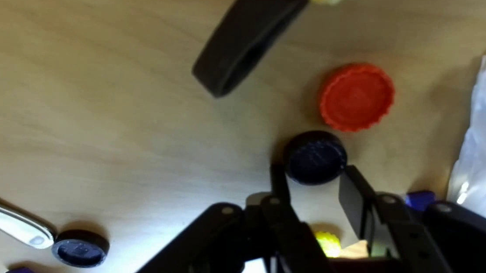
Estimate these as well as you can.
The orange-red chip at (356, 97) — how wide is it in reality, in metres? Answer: I'd put it at 0.033 m.
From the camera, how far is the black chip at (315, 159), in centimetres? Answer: 15.7 cm or so.
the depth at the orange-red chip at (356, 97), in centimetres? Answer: Its depth is about 13.9 cm.
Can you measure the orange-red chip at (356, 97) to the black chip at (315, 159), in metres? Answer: About 0.036 m.
